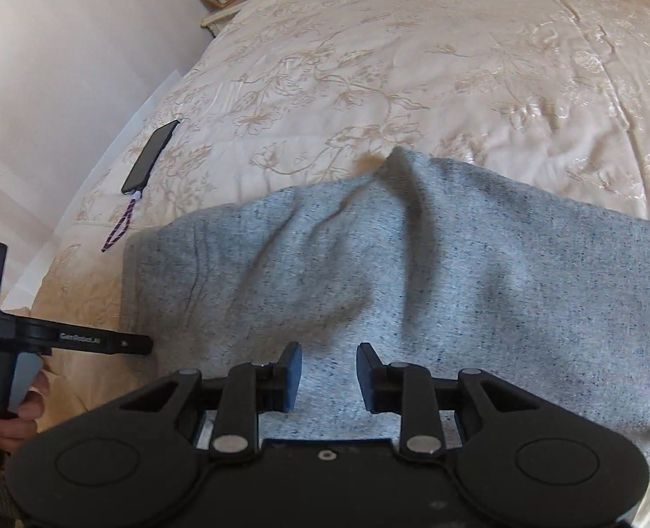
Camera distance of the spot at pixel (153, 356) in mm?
The depth is 258mm.
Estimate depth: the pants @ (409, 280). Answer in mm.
200mm, roughly.
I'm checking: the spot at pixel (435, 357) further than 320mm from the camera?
nope
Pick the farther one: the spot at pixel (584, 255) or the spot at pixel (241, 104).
The spot at pixel (241, 104) is the farther one.
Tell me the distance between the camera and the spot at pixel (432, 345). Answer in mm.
The depth is 180mm.
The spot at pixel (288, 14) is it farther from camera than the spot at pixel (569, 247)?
yep
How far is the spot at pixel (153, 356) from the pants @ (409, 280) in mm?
About 224mm.
